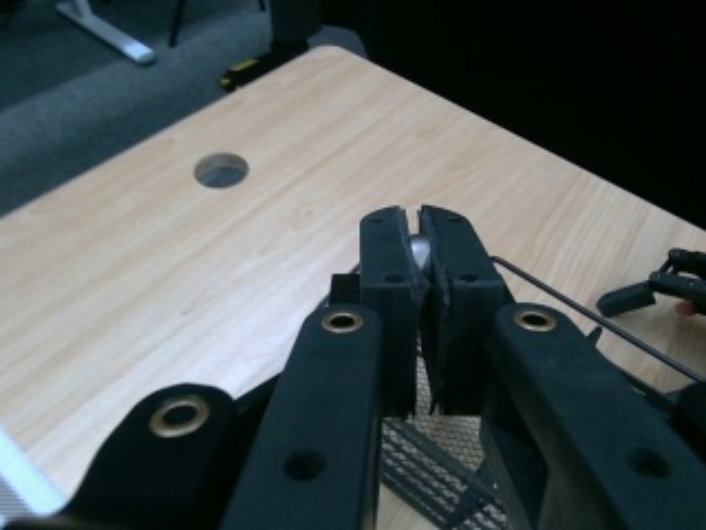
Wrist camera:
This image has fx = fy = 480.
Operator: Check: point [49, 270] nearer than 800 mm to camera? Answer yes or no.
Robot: yes
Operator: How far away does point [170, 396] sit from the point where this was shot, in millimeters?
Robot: The camera is 64 mm from point [170, 396].
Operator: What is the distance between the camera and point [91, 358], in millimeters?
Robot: I'd estimate 339 mm.
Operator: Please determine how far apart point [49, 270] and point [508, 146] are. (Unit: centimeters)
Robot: I get 43.3 cm.
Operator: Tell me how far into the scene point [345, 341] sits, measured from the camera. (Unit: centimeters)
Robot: I'd say 7.3 cm.
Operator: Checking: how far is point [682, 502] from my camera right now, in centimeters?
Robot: Roughly 4.4 cm from the viewpoint.
